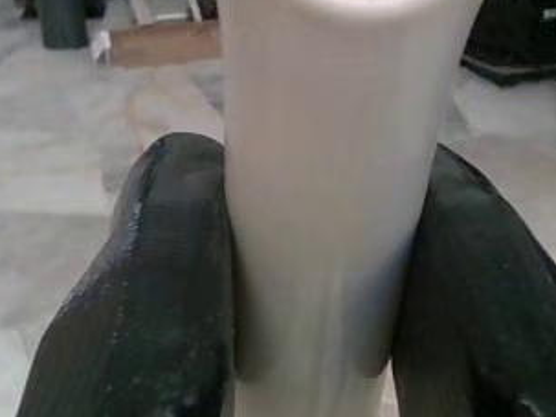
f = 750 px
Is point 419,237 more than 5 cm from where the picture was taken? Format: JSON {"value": true}
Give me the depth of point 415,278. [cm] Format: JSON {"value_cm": 8.1}
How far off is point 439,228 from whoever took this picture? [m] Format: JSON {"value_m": 0.079}
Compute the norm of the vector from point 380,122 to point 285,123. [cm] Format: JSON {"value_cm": 0.8}
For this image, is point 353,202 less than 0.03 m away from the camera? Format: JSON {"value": false}
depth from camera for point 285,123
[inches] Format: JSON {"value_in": 2.6}
